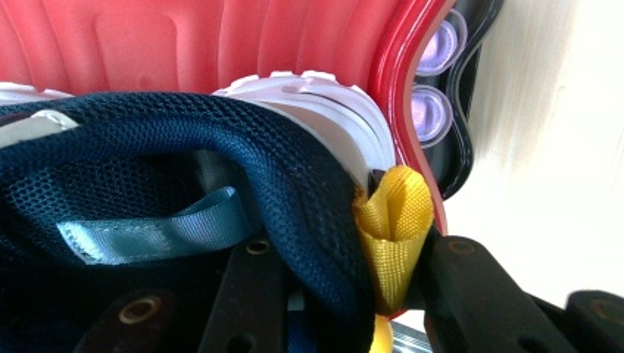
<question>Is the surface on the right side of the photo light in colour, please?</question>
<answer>Yes, it is a pale, wood-like colour.</answer>
<question>closer one? the surface at (174, 33) / the surface at (429, 249)
Answer in JSON.</question>
<answer>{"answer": "surface at (429, 249)"}</answer>
<question>Do you think the surface at (343, 187) or the surface at (582, 158) is closer to the camera? Answer in JSON.</question>
<answer>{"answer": "surface at (343, 187)"}</answer>
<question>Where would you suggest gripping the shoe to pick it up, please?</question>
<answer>By the yellow loop at the heel.</answer>
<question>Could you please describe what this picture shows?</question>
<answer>A dark navy mesh shoe with a white sole is seen up close, with black gripper fingers at its heel and a yellow fabric loop between them. Behind it is a glossy red object with a ribbed surface, next to a black wavy edge with round purple, translucent pieces. Everything is on a pale, wood-like surface.</answer>
